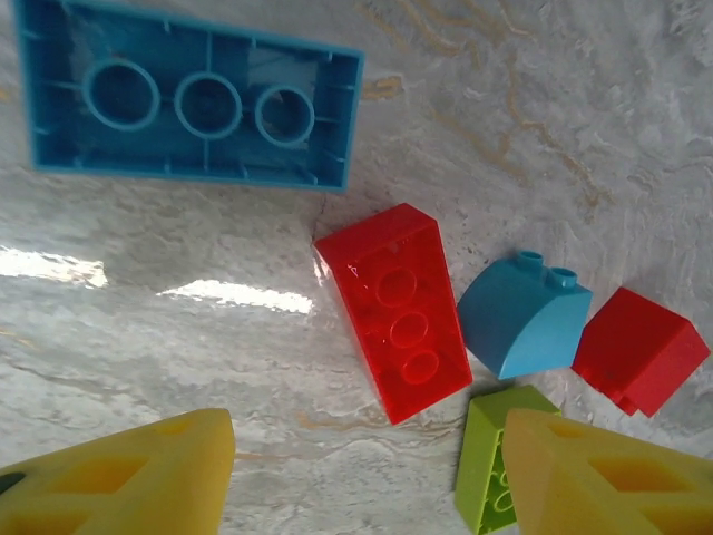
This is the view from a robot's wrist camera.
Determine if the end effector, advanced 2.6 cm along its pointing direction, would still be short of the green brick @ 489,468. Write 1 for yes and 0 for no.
1
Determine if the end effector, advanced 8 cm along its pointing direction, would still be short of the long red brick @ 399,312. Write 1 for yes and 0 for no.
0
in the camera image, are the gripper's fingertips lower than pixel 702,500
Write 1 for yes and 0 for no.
0
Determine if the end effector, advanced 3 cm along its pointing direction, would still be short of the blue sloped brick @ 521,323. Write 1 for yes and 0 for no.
1
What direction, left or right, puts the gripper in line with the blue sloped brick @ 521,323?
right
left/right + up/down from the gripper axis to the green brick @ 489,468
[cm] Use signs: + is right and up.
4.9, -7.6
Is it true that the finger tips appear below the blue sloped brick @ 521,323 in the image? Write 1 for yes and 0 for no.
1
